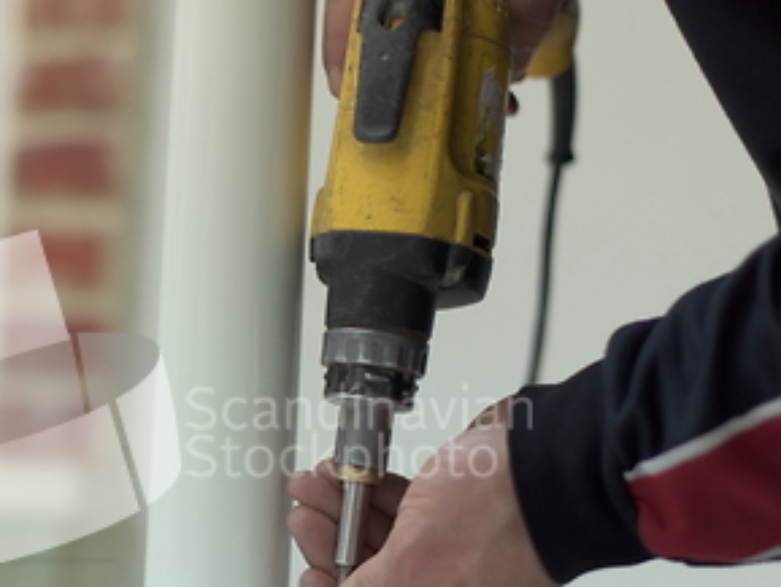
Estimate the distance between the camera and the yellow plastic casing near (433, 114). In inches, please. Leave out the unit.
30.1
How far does the camera sit from the yellow power drill near (409, 185)? In inches, please. Leave out the unit.
30.1
What's the distance from my viewpoint to the sleeve cuff near (571, 480)? In inches, please. Leave out the unit.
27.1
How much farther from the camera is pixel (85, 117) than pixel (439, 228)? In inches, please. Leave out the unit.
37.0
distance camera the red brick near (71, 85)
In inches, please. Leave out the unit.
67.8
